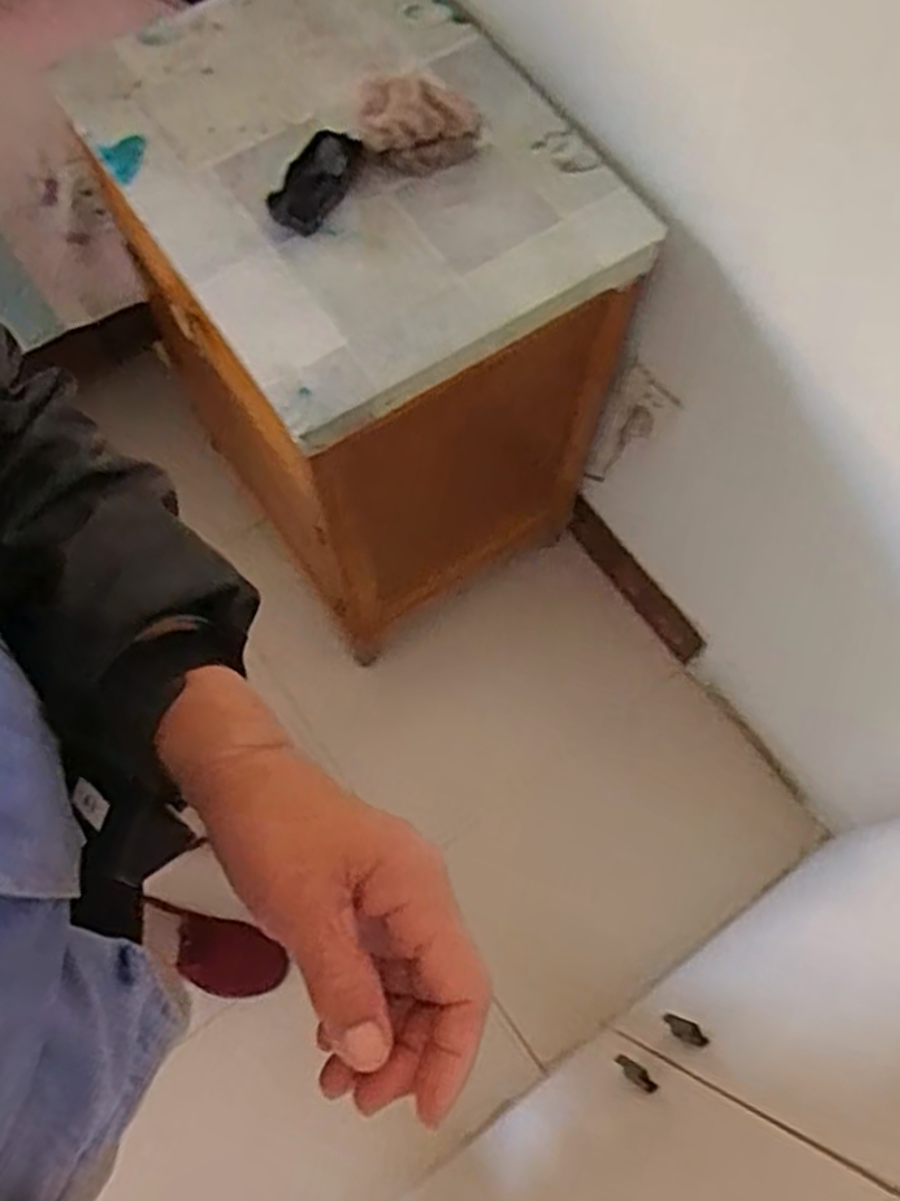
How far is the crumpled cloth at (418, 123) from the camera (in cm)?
85.9
